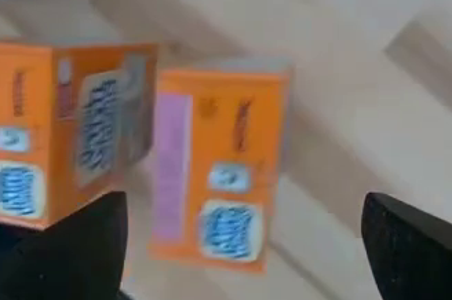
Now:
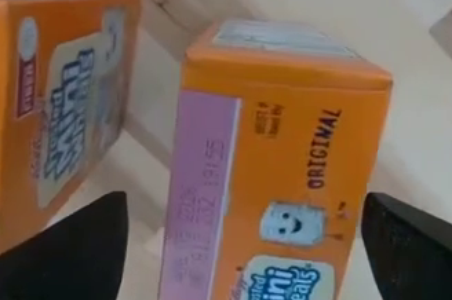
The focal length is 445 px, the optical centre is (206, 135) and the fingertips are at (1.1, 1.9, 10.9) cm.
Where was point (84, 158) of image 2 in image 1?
[114, 161]
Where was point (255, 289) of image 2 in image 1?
[209, 225]
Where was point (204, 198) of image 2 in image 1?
[174, 162]
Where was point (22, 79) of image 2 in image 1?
[61, 94]
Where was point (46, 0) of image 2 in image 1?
[79, 47]
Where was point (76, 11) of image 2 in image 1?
[100, 54]
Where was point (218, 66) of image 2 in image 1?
[177, 76]
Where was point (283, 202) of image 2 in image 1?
[222, 162]
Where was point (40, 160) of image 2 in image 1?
[77, 151]
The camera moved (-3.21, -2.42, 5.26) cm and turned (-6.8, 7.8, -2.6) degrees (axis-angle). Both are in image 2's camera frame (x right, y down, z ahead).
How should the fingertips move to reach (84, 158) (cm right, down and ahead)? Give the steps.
Match in image 1: (114, 161)
Lens distortion: small
Corrected for the turn = (114, 161) rotated by (6.8, -7.8, 2.6) degrees = (49, 102)
Disparity in y = 102 - 158 = -56 px
Pixels from centre = 102 - 135 = -33 px
Depth = (focal length * move down - pixels from centre * move ahead) / disparity = (445 * (-2.42) - (-33) * 5.26) / (-56) = (-1076.9 - (-173.58)) / (-56) = -903.32 / (-56) = 16.1 cm
Right of the camera = (x - centre x) * depth / focal length = (84 - 206) * 16.1 / 445 = -4.4 cm
Down from the camera = (y - centre y) * depth / focal length = (158 - 135) * 16.1 / 445 = 0.8 cm
Offset = (right, down, depth) - fingertips = (-4.4, 0.8, 16.1) - (1.1, 1.9, 10.9) = (-5.5, -1.1, 5.2) cm
Between the fingers? no
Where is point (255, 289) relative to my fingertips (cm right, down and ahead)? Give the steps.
Match in image 1: (209, 225)
Lens distortion: small
Corrected for the turn = (209, 225) rotated by (6.8, -7.8, 2.6) degrees = (146, 170)
Disparity in y = 170 - 289 = -119 px
Pixels from centre = 170 - 135 = 35 px
Depth = (focal length * move down - pixels from centre * move ahead) / disparity = (445 * (-2.42) - 35 * 5.26) / (-119) = (-1076.9 - 184.1) / (-119) = -1261 / (-119) = 10.6 cm
Right of the camera = (x - centre x) * depth / focal length = (255 - 206) * 10.6 / 445 = 1.2 cm
Down from the camera = (y - centre y) * depth / focal length = (289 - 135) * 10.6 / 445 = 3.7 cm
Offset = (right, down, depth) - fingertips = (1.2, 3.7, 10.6) - (1.1, 1.9, 10.9) = (0.1, 1.8, -0.3) cm
Between the fingers? maybe
